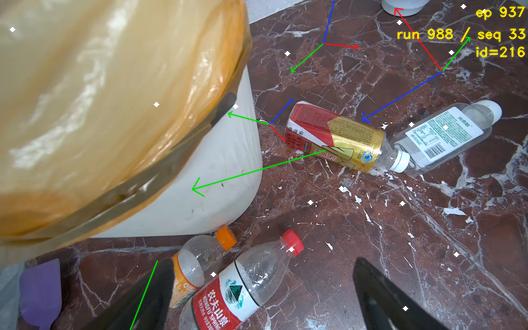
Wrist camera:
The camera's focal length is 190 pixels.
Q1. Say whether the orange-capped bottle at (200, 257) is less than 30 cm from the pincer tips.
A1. yes

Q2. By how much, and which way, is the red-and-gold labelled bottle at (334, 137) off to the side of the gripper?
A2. 11.0 cm to the right

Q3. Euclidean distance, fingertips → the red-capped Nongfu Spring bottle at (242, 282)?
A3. 16.0 cm

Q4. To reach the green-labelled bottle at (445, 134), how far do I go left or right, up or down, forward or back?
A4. 28.0 cm to the right, 0.1 cm up, 20.4 cm forward

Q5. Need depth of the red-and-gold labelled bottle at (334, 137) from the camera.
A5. 27.5 cm

